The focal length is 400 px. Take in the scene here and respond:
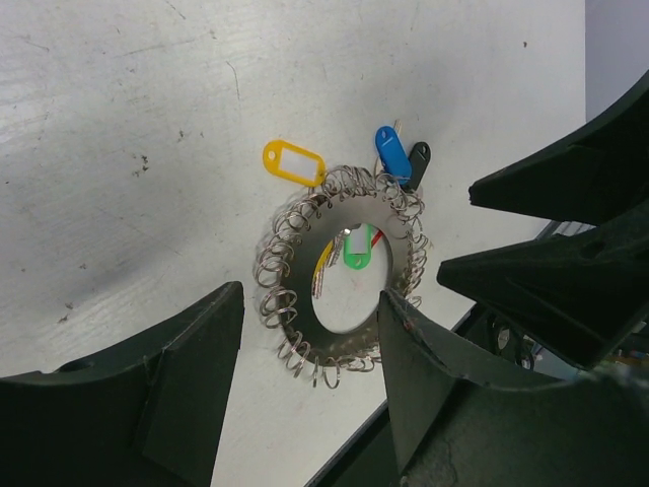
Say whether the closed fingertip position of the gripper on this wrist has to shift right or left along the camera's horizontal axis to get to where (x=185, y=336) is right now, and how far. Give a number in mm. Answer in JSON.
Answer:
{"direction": "left", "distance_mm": 27}

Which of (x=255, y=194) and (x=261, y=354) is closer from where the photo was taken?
(x=255, y=194)

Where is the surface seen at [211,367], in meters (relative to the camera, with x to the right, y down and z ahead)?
(-0.031, 0.033, 0.110)

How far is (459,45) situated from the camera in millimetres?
360

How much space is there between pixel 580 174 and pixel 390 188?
0.144 m

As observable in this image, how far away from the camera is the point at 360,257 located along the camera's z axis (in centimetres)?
30.8

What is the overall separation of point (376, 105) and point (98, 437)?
0.948 feet

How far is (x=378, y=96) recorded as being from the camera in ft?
0.989

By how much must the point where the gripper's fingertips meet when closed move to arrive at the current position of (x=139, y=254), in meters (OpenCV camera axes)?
(-0.089, -0.014, 0.055)

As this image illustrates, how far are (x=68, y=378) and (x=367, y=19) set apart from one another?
0.297m

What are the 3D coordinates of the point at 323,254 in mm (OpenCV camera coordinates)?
(1, 4, 282)

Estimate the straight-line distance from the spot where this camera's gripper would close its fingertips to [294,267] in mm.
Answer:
118

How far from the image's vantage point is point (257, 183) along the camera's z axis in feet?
0.800

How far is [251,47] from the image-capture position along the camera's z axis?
0.229 metres

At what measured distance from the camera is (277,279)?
26.3cm

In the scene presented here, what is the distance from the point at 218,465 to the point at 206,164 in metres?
0.189

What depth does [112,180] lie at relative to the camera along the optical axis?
191 millimetres

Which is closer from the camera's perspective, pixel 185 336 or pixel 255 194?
pixel 185 336

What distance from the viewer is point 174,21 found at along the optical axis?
0.200 m

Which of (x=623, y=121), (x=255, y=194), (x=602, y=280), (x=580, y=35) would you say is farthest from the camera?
(x=580, y=35)

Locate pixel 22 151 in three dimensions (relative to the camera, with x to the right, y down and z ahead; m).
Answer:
(-0.127, -0.041, 0.167)

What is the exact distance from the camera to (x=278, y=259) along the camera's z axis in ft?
0.856

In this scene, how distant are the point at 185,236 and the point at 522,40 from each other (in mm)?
428

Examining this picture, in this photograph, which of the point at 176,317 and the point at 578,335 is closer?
the point at 176,317

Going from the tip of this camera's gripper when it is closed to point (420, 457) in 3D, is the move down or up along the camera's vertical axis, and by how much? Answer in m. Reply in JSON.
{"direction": "down", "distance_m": 0.027}

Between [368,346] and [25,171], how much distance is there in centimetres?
25.6

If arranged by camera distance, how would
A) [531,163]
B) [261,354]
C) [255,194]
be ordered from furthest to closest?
1. [261,354]
2. [255,194]
3. [531,163]
